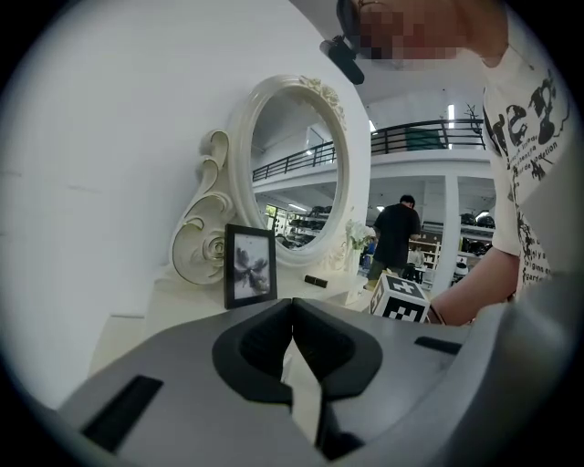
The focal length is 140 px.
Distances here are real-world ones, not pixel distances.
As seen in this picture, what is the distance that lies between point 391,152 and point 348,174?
9.909 ft

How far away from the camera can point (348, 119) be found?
536 mm

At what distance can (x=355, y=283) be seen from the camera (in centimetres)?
52.5

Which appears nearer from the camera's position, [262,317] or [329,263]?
[262,317]

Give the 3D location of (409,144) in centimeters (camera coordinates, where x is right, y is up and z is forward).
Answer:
(249.7, 187.3, 209.6)

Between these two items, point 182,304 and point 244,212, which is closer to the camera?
point 182,304

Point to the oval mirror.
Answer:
(306, 168)

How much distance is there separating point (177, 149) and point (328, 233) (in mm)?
551

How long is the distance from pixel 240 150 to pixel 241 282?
0.264 metres

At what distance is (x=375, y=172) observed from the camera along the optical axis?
2575 millimetres

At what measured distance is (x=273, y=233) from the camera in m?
0.319

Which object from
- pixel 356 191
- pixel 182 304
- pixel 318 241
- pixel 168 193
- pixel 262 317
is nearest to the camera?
pixel 262 317

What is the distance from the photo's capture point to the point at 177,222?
0.239 meters

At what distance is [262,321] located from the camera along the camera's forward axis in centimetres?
7.0

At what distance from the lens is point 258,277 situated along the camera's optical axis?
10.73 inches

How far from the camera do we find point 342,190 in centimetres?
60.1

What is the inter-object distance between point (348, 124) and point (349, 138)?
6.8 centimetres

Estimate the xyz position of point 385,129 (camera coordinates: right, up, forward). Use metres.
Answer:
(2.249, 2.487, 2.461)
